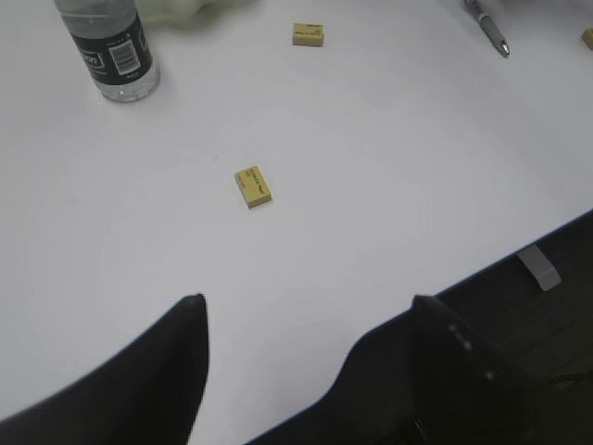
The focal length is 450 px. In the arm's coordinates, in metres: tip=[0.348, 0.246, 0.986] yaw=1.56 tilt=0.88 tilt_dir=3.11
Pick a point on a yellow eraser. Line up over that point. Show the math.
Yellow eraser: pixel (250, 180)
Where the gripper would land: (290, 411)
Gap right in the image ≈ -0.038 m
Gap up in the image ≈ 0.177 m
Image right, in the arm's axes = (cos(yaw), sin(yaw)) = (cos(1.56), sin(1.56)) = (0.011, 1.000)
Image up, in the arm's axes = (-sin(yaw), cos(yaw)) = (-1.000, 0.011)
Move = gap right × image right + gap up × image up = -0.038 × (0.011, 1.000) + 0.177 × (-1.000, 0.011) = (-0.177, -0.036) m
Target = tip + move = (0.348, 0.246) + (-0.177, -0.036) = (0.171, 0.210) m
Length of the move = √((-0.177)² + (-0.036)²) = 0.181 m
Lined up already (within 0.02 m)? 0.181 ≥ 0.02, so no
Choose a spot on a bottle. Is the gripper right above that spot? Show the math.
Bottle: pixel (104, 27)
Where the gripper would land: (290, 411)
Gap right in the image ≈ -0.157 m
Gap up in the image ≈ 0.274 m
Image right, in the arm's axes = (cos(yaw), sin(yaw)) = (cos(1.56), sin(1.56)) = (0.011, 1.000)
Image up, in the arm's axes = (-sin(yaw), cos(yaw)) = (-1.000, 0.011)
Move = gap right × image right + gap up × image up = -0.157 × (0.011, 1.000) + 0.274 × (-1.000, 0.011) = (-0.276, -0.154) m
Target = tip + move = (0.348, 0.246) + (-0.276, -0.154) = (0.072, 0.092) m
Length of the move = √((-0.276)² + (-0.154)²) = 0.316 m
Lined up (within 0.02 m)? 0.316 ≥ 0.02, so no
